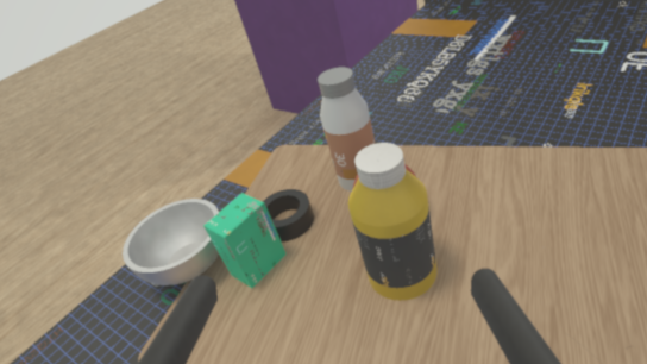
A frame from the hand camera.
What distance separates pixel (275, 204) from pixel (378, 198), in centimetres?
16.7
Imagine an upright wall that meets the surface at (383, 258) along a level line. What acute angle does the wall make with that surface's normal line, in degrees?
90
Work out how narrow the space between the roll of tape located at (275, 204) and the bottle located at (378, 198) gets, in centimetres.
7.2
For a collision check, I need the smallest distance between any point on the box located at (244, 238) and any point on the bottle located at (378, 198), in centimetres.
7.5
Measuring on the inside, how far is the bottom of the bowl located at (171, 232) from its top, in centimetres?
3.5
